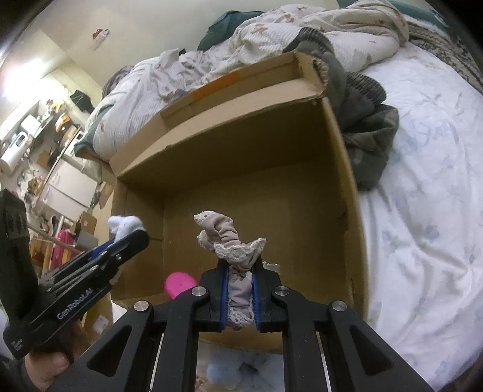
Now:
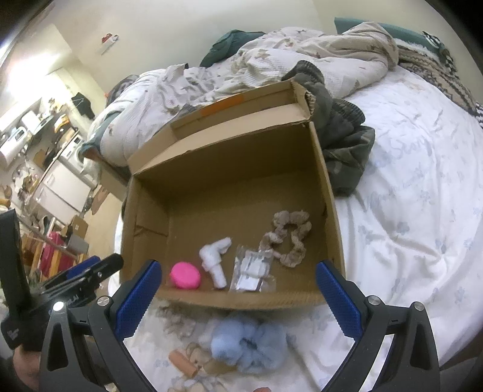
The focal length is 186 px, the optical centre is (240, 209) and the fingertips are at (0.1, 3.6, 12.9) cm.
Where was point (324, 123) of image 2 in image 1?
[340, 100]
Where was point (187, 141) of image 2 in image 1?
[178, 131]
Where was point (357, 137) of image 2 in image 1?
[379, 119]
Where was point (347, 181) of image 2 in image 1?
[369, 173]
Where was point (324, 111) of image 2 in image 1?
[337, 86]
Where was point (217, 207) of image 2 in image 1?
[215, 206]
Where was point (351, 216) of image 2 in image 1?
[373, 217]
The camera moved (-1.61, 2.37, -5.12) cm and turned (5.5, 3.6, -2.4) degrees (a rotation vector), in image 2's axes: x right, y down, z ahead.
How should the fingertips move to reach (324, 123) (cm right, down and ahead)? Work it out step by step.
Same point in image 1: (340, 100)
Lens distortion: too large to triangulate
Depth ~ 24.2 cm
Right of the camera ~ 13.0 cm
Down from the camera ~ -13.2 cm
From the fingertips = (right, down, depth) - fingertips = (13.0, -13.2, 24.2) - (0.1, 3.6, 12.9) = (12.9, -16.8, 11.3) cm
Would closing now pinch that exact spot? no
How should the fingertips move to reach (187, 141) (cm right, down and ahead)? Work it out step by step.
Same point in image 1: (178, 131)
Lens distortion: too large to triangulate
Depth ~ 31.7 cm
Right of the camera ~ -9.6 cm
Down from the camera ~ -12.4 cm
From the fingertips = (right, down, depth) - fingertips = (-9.6, -12.4, 31.7) - (0.1, 3.6, 12.9) = (-9.7, -16.0, 18.8) cm
Would closing now pinch that exact spot? no
